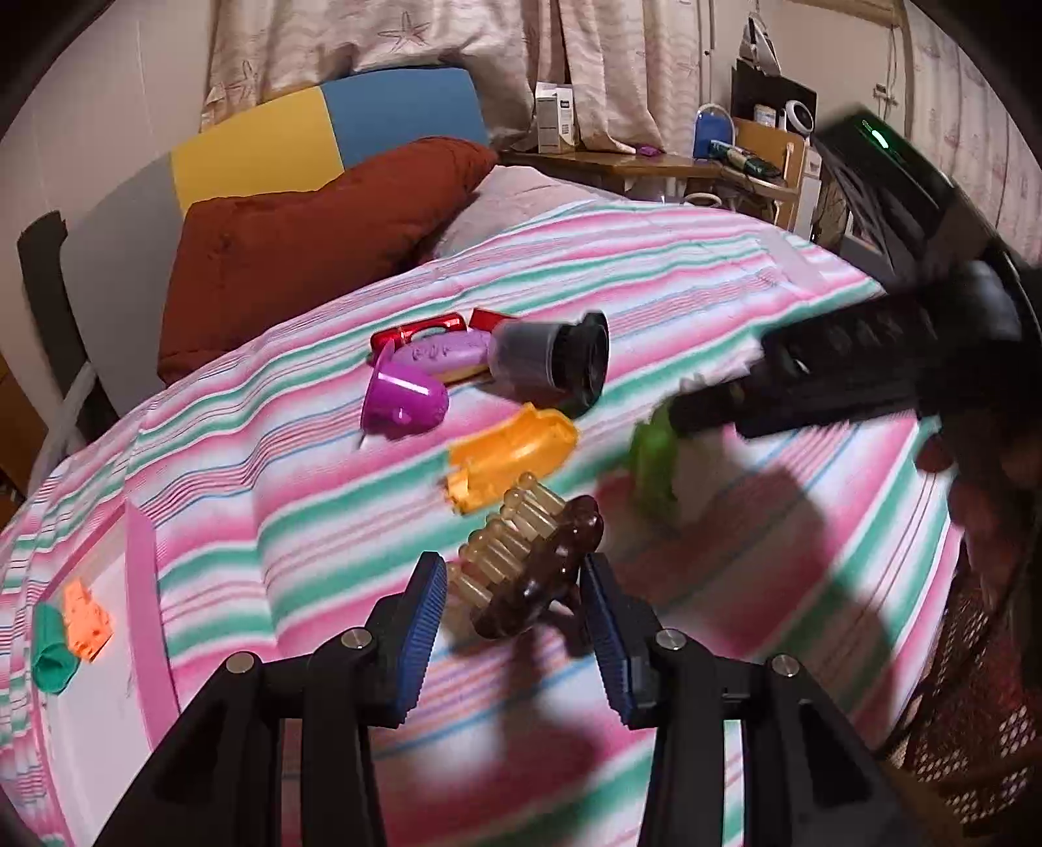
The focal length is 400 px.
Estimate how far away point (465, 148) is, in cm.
48.3
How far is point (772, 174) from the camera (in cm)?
114.6
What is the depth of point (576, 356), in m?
0.213
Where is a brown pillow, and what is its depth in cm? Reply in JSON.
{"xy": [254, 262], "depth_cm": 37.7}
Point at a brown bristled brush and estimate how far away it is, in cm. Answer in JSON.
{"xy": [529, 548], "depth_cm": 12.9}
